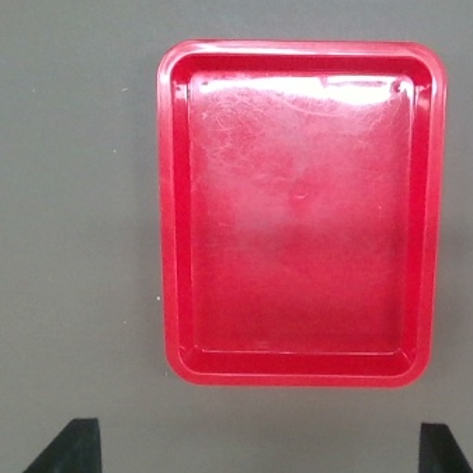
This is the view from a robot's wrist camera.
Question: Give the two-axis move, ignoring depth, that centers the gripper on the tray at 302,149. Measure in metres.
Answer: 0.016 right, then 0.102 up

Question: How much reach is still needed along the approach axis to get level with the tray at 302,149, in metres? Just the number.
Answer: 0.382

